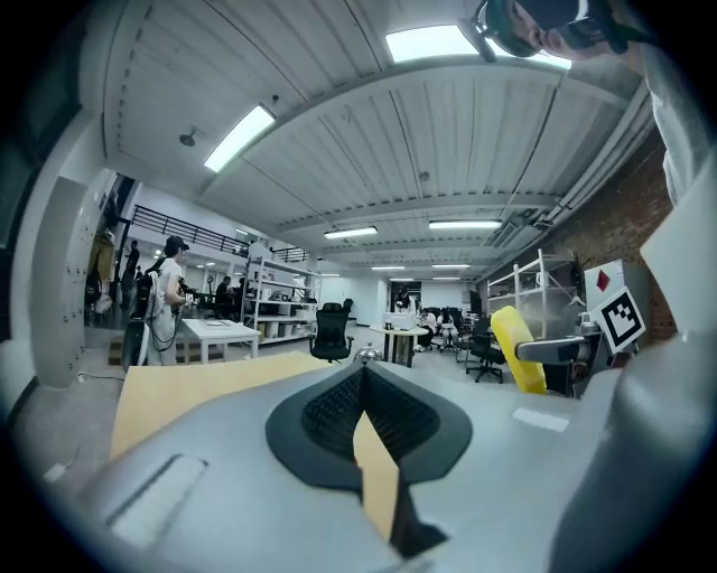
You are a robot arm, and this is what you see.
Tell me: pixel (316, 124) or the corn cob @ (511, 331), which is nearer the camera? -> The nearer one is the corn cob @ (511, 331).
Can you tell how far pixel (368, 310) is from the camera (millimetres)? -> 5465 mm, roughly.
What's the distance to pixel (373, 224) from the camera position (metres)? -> It's roughly 3.561 m from the lens.
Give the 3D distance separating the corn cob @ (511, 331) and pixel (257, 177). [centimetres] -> Straight line: 304.5 cm.
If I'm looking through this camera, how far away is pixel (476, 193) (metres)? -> That's 2.090 m.
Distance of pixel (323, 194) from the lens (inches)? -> About 101.3 in.
